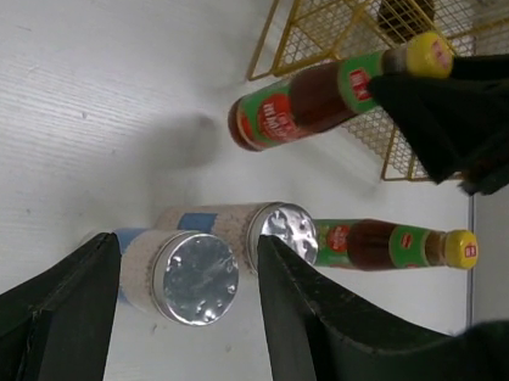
Forward distance along the approach axis, fingertips to the silver lid at (196, 268)?
Options: 6.4 centimetres | 1.8 centimetres | 0.9 centimetres | 3.4 centimetres
6.4 centimetres
